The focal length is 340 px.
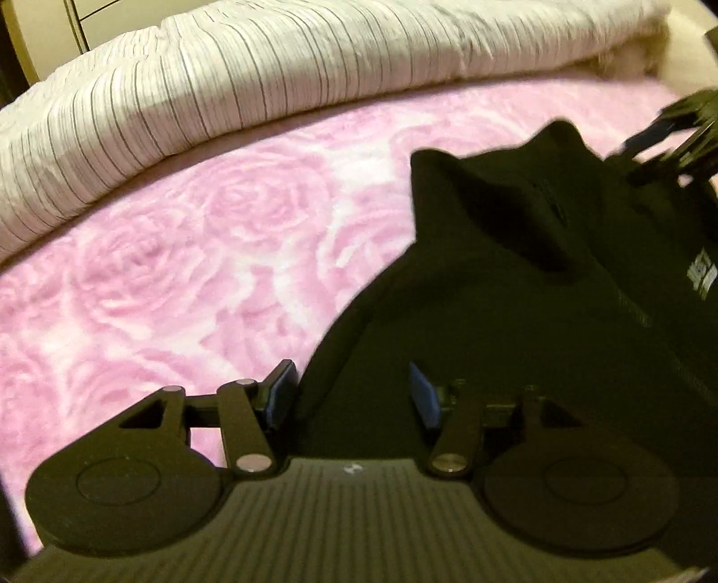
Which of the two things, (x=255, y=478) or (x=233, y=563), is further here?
(x=255, y=478)

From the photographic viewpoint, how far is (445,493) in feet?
0.17

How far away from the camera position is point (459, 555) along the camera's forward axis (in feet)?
0.13

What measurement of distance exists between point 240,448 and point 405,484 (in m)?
0.04

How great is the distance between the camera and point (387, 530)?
4.5cm

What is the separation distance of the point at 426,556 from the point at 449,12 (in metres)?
0.41

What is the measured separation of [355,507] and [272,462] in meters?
0.02

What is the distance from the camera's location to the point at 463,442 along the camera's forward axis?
7.0 centimetres

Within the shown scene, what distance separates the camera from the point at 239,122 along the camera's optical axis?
246mm

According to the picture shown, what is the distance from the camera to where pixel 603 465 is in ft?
0.16

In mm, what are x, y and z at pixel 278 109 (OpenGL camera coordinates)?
(-67, 156, -251)

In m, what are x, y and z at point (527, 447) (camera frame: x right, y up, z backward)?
(0.038, -0.035, -0.061)

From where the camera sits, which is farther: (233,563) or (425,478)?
(425,478)

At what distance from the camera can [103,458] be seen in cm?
5.1

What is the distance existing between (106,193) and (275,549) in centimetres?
31.7

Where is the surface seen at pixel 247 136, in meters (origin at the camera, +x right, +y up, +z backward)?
(-0.093, 0.133, -0.253)

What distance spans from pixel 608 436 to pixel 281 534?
7.5 centimetres

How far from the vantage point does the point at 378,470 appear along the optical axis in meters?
0.06

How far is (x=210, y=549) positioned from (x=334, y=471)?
1.20 inches

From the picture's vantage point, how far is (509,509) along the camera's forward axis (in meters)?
0.04
